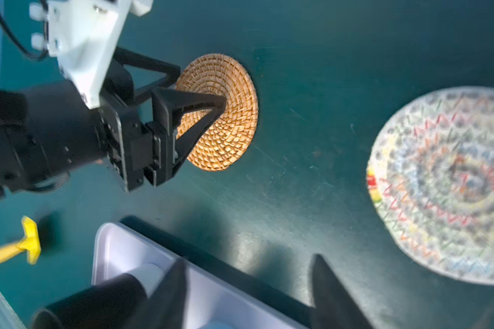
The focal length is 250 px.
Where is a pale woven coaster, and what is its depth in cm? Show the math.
Position in the image: (485, 185)
Edges: (480, 87), (480, 284)
Span in the image = 284 - 87 = 197 px
Actual span ≈ 10.7 cm
Depth = focal length · actual span / span in the image = 250 · 10.7 / 197 = 13.6 cm
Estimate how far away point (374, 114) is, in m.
0.176
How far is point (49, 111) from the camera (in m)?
0.146
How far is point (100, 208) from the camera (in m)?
0.342
